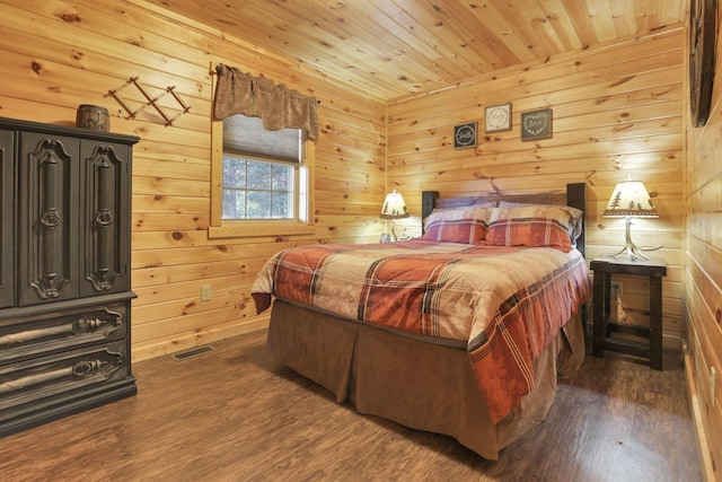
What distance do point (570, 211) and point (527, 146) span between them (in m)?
0.82

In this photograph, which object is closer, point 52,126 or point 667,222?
point 52,126

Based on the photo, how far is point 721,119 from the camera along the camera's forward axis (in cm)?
111

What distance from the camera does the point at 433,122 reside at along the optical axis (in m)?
3.96

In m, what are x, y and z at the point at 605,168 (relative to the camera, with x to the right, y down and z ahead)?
(1.91, -0.57, 2.95)

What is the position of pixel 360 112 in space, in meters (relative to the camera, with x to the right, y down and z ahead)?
(-0.01, -1.39, 4.07)

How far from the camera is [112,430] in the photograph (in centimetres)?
167

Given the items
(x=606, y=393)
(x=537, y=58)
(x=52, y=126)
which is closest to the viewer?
(x=52, y=126)

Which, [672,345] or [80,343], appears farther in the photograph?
[672,345]

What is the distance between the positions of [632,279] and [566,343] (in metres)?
0.89

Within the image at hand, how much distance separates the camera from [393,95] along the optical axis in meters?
4.17

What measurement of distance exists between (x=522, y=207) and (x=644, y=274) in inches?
37.8

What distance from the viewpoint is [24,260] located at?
169 cm

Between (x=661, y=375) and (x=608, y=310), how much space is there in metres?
0.54

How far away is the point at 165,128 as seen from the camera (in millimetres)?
2574

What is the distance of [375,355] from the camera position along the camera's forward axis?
180 cm

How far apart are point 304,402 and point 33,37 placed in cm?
245

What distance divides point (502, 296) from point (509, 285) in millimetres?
96

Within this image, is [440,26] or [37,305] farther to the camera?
[440,26]

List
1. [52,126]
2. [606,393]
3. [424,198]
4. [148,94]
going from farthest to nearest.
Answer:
[424,198] → [148,94] → [606,393] → [52,126]

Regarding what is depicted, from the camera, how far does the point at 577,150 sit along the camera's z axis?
3.08 m

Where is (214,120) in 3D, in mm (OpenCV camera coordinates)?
(-1101, -909, 2838)

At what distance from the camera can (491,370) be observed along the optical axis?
1.33 metres
